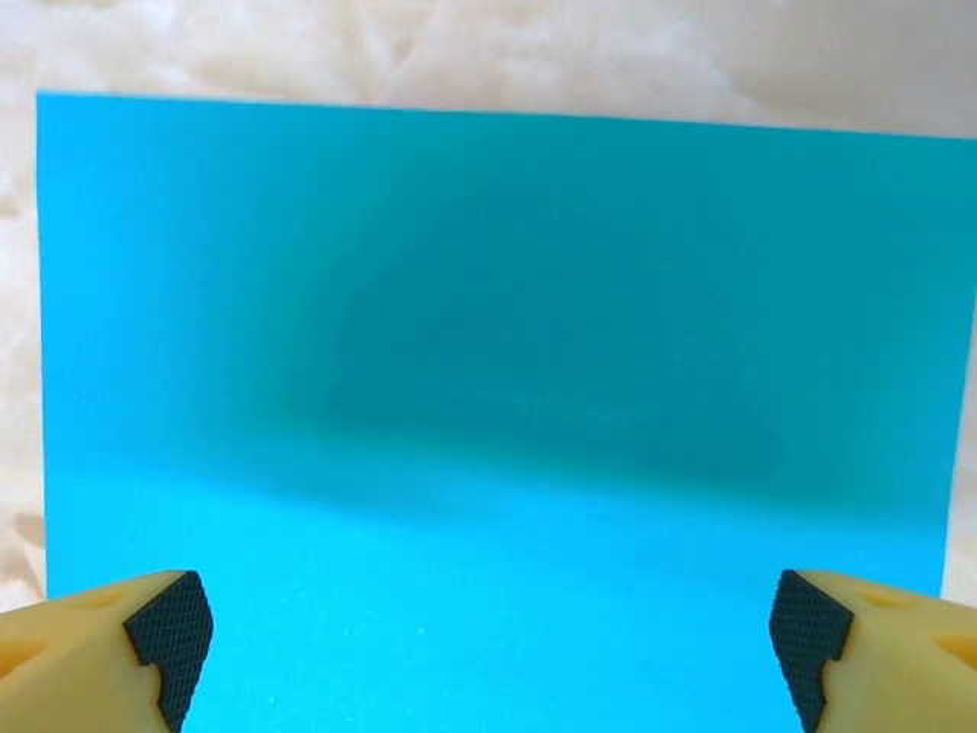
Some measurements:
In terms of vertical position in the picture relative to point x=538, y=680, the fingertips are further up.
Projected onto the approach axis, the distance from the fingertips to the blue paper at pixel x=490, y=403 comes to 0.043 meters.
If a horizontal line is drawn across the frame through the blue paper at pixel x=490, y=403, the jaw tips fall below it.
